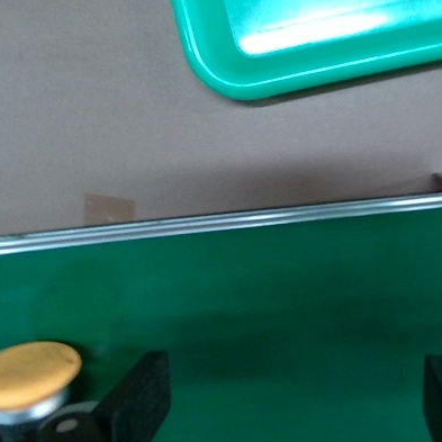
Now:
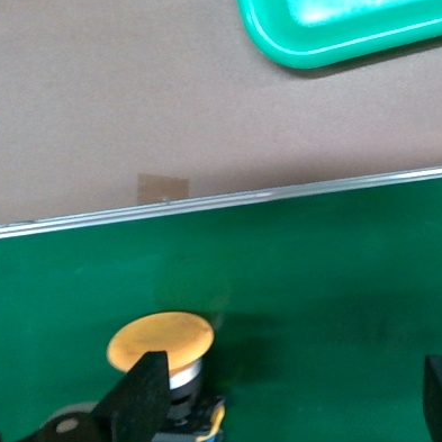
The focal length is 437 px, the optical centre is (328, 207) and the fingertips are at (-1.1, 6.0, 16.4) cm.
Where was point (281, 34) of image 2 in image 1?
[222, 65]
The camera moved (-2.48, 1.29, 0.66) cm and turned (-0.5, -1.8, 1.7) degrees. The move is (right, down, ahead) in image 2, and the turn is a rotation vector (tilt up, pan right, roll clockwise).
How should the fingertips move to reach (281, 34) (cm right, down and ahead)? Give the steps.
Same point in image 1: (222, 65)
Lens distortion: small
Corrected for the turn = (222, 65) rotated by (0.5, 1.8, -1.7) degrees = (232, 65)
Disparity in x = 232 - 281 = -49 px
Pixels from centre = 232 - 328 = -96 px
Depth = (focal length × move right - pixels from centre × move ahead) / disparity = (437 × (-2.48) - (-96) × 0.66) / (-49) = (-1083.76 - (-63.36)) / (-49) = -1020.4 / (-49) = 20.8 cm
Right of the camera = (x - centre x) × depth / focal length = (281 - 328) × 20.8 / 437 = -2.2 cm
Down from the camera = (y - centre y) × depth / focal length = (34 - 207) × 20.8 / 437 = -8.2 cm
From the fingertips = (right, down, depth) - fingertips = (-2.2, -8.2, 20.8) - (-1.1, 6.0, 16.4) = (-1.1, -14.2, 4.4) cm
Between the fingers? no
